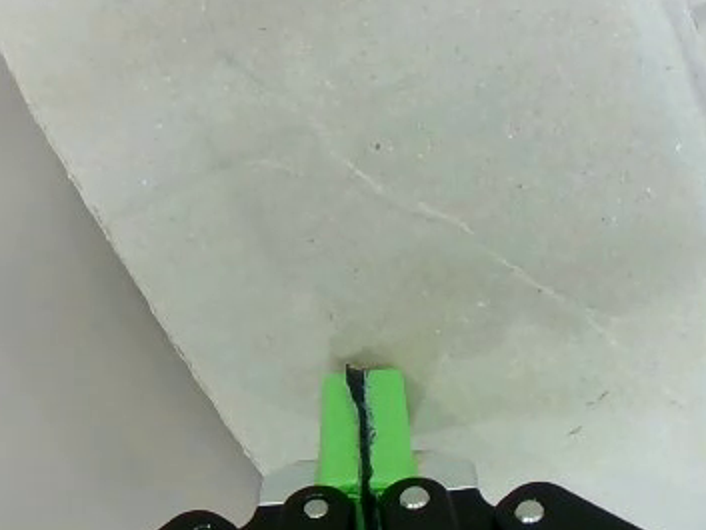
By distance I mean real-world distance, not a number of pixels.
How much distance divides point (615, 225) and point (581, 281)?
0.01 m

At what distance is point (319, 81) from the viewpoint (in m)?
0.13

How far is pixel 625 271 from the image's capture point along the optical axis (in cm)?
12.9

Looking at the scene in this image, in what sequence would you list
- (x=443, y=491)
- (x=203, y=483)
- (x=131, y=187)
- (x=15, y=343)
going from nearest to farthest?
(x=443, y=491) < (x=131, y=187) < (x=15, y=343) < (x=203, y=483)

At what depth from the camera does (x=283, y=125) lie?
0.13 metres

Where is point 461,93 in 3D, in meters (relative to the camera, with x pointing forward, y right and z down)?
(0.121, 0.019, -0.029)

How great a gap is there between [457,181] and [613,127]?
0.03 metres

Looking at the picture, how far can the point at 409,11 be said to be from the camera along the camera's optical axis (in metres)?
0.12

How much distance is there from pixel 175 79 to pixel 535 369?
0.305 ft

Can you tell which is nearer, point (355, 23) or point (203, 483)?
point (355, 23)

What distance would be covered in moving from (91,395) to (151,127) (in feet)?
0.42

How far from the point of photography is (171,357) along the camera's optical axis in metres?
0.23

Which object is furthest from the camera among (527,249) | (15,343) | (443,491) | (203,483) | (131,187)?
(203,483)

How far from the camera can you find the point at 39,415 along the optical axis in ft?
0.79

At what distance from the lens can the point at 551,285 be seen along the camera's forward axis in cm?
13.4

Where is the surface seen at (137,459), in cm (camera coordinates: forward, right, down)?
(24.9, -7.7, 7.1)

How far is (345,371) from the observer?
6.17 inches

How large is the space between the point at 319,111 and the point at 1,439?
191 mm

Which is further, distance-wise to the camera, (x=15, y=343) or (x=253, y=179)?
(x=15, y=343)

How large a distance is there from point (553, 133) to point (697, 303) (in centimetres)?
4.5

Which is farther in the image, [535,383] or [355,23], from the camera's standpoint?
[535,383]

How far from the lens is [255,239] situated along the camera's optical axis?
14.9 centimetres

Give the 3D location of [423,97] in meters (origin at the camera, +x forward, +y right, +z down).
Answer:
(0.123, 0.012, -0.029)
